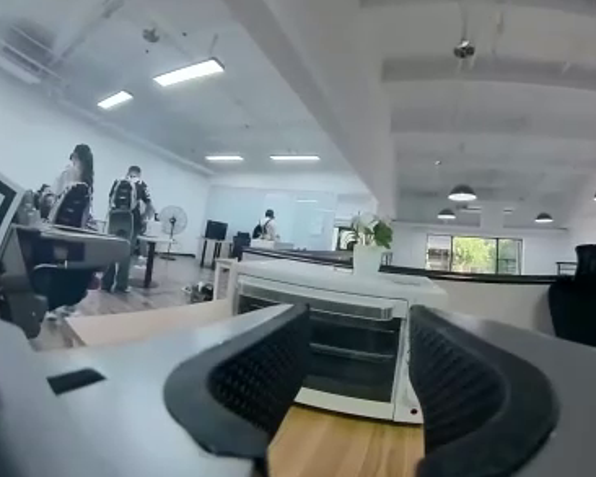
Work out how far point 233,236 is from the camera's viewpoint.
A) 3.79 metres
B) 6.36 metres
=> B
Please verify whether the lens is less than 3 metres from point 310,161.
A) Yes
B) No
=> B
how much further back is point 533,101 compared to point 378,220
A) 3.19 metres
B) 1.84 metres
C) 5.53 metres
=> B
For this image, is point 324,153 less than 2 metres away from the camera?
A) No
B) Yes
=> A
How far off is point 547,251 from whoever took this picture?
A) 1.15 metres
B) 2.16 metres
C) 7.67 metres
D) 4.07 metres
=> D
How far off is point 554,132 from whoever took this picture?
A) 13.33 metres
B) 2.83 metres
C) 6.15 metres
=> B
